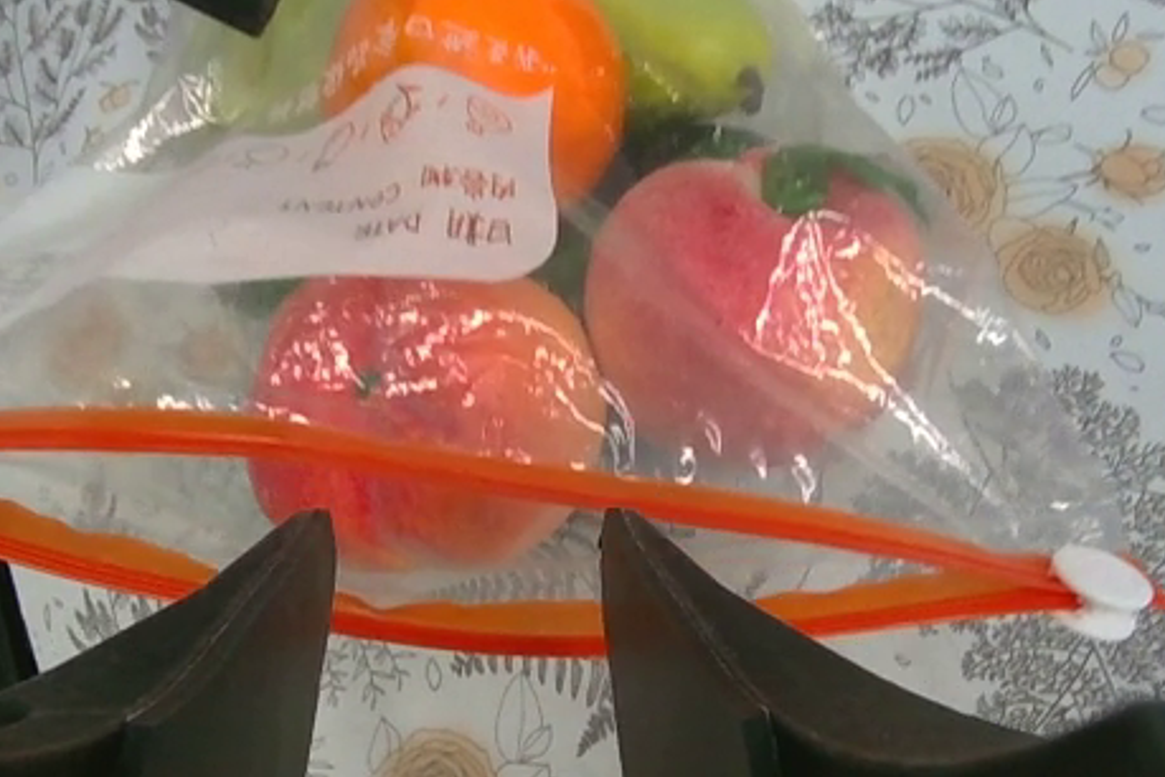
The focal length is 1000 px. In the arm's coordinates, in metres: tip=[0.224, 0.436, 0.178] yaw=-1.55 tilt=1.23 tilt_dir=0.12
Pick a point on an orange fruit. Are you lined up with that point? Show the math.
Orange fruit: at (486, 8)
Where the gripper would land if lowered vertically: (618, 649)
Offset right in the image ≈ -0.002 m
Offset up in the image ≈ 0.116 m
Image right, in the arm's axes = (cos(yaw), sin(yaw)) = (cos(-1.55), sin(-1.55)) = (0.021, -1.000)
Image up, in the arm's axes = (-sin(yaw), cos(yaw)) = (1.000, 0.021)
Move = offset right * image right + offset up * image up = -0.002 * (0.021, -1.000) + 0.116 * (1.000, 0.021) = (0.116, 0.004) m
New position = tip + move = (0.224, 0.436) + (0.116, 0.004) = (0.340, 0.440) m
Distance to move = sqrt(0.116^2 + 0.004^2) = 0.116 m
Lined up (within 0.02 m)? 0.116 >= 0.02, so no
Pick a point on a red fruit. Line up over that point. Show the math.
Red fruit: at (752, 326)
Where the gripper would land if lowered vertically: (618, 649)
Offset right in the image ≈ 0.046 m
Offset up in the image ≈ 0.046 m
Image right, in the arm's axes = (cos(yaw), sin(yaw)) = (cos(-1.55), sin(-1.55)) = (0.021, -1.000)
Image up, in the arm's axes = (-sin(yaw), cos(yaw)) = (1.000, 0.021)
Move = offset right * image right + offset up * image up = 0.046 * (0.021, -1.000) + 0.046 * (1.000, 0.021) = (0.047, -0.045) m
New position = tip + move = (0.224, 0.436) + (0.047, -0.045) = (0.271, 0.391) m
Distance to move = sqrt(0.047^2 + (-0.045)^2) = 0.065 m
Lined up before the move (within 0.02 m)? 0.065 >= 0.02, so no
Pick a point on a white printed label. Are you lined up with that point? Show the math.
White printed label: at (425, 181)
Where the gripper would land if lowered vertically: (618, 649)
Offset right in the image ≈ -0.011 m
Offset up in the image ≈ 0.070 m
Image right, in the arm's axes = (cos(yaw), sin(yaw)) = (cos(-1.55), sin(-1.55)) = (0.021, -1.000)
Image up, in the arm's axes = (-sin(yaw), cos(yaw)) = (1.000, 0.021)
Move = offset right * image right + offset up * image up = -0.011 * (0.021, -1.000) + 0.070 * (1.000, 0.021) = (0.070, 0.012) m
New position = tip + move = (0.224, 0.436) + (0.070, 0.012) = (0.294, 0.448) m
Distance to move = sqrt(0.070^2 + 0.012^2) = 0.071 m
Lined up (within 0.02 m)? 0.071 >= 0.02, so no
